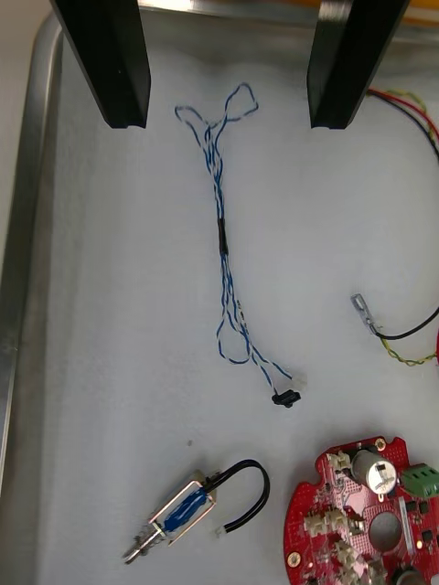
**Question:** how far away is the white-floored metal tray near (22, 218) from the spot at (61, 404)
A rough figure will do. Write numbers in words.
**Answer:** ninety-six millimetres

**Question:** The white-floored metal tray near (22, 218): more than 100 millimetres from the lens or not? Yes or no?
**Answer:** yes

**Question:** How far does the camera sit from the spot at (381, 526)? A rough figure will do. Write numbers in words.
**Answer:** one hundred eighty millimetres

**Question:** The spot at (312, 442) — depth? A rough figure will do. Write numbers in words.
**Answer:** one hundred eighty-eight millimetres

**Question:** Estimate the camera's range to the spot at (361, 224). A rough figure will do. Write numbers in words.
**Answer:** one hundred ninety-seven millimetres

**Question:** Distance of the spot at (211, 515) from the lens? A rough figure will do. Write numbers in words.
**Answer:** one hundred eighty-three millimetres

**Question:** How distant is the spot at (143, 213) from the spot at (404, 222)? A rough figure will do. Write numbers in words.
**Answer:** one hundred forty-three millimetres

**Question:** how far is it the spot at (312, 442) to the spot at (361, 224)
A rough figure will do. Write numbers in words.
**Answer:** one hundred twenty millimetres

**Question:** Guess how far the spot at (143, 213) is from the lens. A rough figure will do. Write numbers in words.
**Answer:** one hundred ninety-two millimetres

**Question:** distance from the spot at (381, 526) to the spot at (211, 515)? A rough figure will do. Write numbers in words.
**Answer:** eighty-six millimetres

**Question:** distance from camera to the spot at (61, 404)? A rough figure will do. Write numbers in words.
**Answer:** one hundred eighty-four millimetres

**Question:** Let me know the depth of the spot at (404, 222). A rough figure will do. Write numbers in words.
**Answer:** one hundred ninety-eight millimetres

